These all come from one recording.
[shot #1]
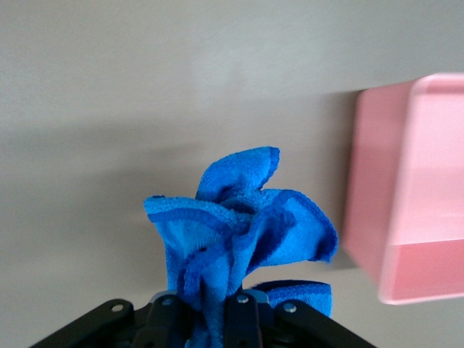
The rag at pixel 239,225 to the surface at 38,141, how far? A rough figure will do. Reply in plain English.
The estimated distance from the surface at 38,141 to the rag at pixel 239,225 is 26 cm.

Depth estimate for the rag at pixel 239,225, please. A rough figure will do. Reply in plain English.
The distance between the camera and the rag at pixel 239,225 comes out to 13 cm.

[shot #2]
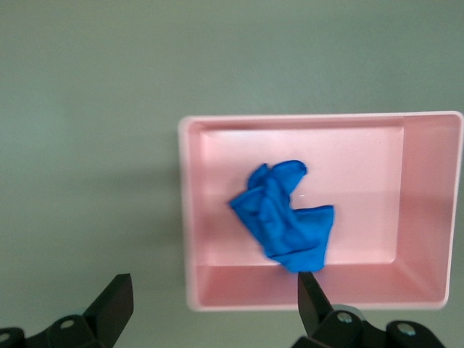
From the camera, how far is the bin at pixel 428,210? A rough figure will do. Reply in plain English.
The camera sees the bin at pixel 428,210 at a depth of 36 cm.

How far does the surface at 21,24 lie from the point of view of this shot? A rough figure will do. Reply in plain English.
The estimated depth of the surface at 21,24 from the camera is 39 cm.

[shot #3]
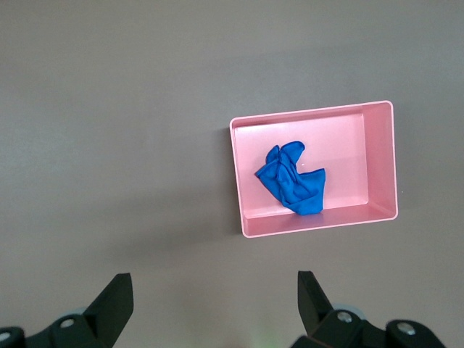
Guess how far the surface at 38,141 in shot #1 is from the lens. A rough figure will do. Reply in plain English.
The distance between the camera and the surface at 38,141 in shot #1 comes out to 29 cm.

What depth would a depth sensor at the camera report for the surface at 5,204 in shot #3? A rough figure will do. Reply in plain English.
Measured from the camera, the surface at 5,204 in shot #3 is 64 cm away.

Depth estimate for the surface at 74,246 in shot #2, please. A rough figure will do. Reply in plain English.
The surface at 74,246 in shot #2 lies at roughly 45 cm from the camera.

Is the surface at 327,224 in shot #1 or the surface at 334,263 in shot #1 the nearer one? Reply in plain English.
Checking the surface at 327,224 in shot #1 against the surface at 334,263 in shot #1, the one with less depth is the surface at 327,224 in shot #1.

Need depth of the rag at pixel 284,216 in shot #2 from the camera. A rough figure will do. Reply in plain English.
The rag at pixel 284,216 in shot #2 is at a depth of 40 cm.

